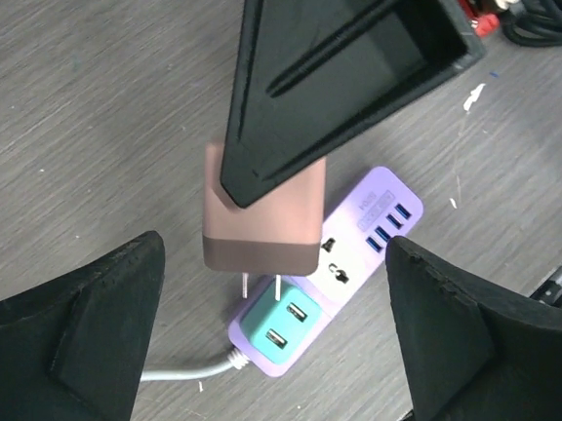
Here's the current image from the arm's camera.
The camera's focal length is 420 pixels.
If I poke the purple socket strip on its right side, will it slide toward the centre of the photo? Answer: yes
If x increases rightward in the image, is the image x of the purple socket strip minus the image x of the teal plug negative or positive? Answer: positive
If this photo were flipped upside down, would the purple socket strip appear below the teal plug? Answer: yes
